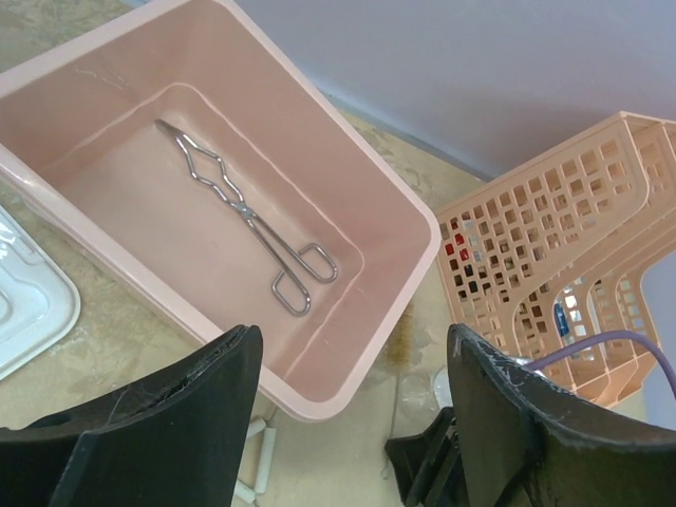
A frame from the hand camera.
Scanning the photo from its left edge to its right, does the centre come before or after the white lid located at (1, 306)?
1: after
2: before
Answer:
1
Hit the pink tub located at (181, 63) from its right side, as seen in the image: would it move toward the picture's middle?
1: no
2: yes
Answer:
1
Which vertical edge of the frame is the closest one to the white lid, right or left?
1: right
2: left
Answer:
2
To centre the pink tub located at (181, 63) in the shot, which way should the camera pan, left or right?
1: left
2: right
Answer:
1
